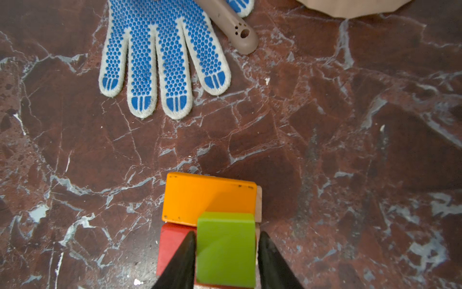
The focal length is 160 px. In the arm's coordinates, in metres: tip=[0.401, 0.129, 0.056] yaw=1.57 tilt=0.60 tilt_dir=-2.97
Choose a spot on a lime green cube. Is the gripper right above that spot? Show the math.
Lime green cube: pixel (226, 249)
Spot straight below the gripper: (223, 239)
Offset right in the image: about 0.003 m
Offset up in the image: about -0.002 m
Image right, in the arm's axes = (cos(yaw), sin(yaw)) = (cos(1.57), sin(1.57)) = (0.001, 1.000)
Image up, in the arm's axes = (-sin(yaw), cos(yaw)) = (-1.000, 0.001)
Move = offset right * image right + offset up * image up = 0.003 * (0.001, 1.000) + (-0.002) * (-1.000, 0.001) = (0.002, 0.003) m
Goal = tip + move = (0.401, 0.129) + (0.002, 0.003) = (0.403, 0.132) m
Length of the move = sqrt(0.002^2 + 0.003^2) = 0.004 m
Lined up (within 0.02 m)? 0.004 < 0.02, so yes
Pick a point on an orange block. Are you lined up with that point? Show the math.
Orange block: pixel (209, 198)
Spot straight below the gripper: (223, 239)
Offset right in the image: about -0.009 m
Offset up in the image: about 0.020 m
Image right, in the arm's axes = (cos(yaw), sin(yaw)) = (cos(1.57), sin(1.57)) = (0.001, 1.000)
Image up, in the arm's axes = (-sin(yaw), cos(yaw)) = (-1.000, 0.001)
Move = offset right * image right + offset up * image up = -0.009 * (0.001, 1.000) + 0.020 * (-1.000, 0.001) = (-0.020, -0.009) m
Goal = tip + move = (0.401, 0.129) + (-0.020, -0.009) = (0.381, 0.120) m
Length of the move = sqrt((-0.020)^2 + (-0.009)^2) = 0.022 m
Lined up (within 0.02 m)? 0.022 >= 0.02, so no
